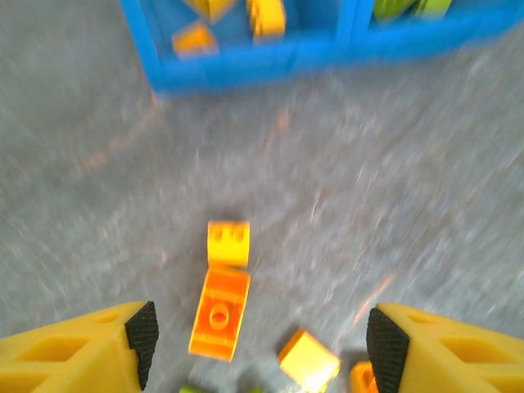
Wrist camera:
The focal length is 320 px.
Question: If the small orange studded plastic brick at x=304, y=359 were nudged slightly to the right in the image, would the gap between it and the orange lego at x=214, y=339 in the photo shrink?
Answer: no

Question: If this photo were flipped vertically, which side of the orange lego at x=214, y=339 would the small orange studded plastic brick at x=304, y=359 appear on, left or right?
Answer: right

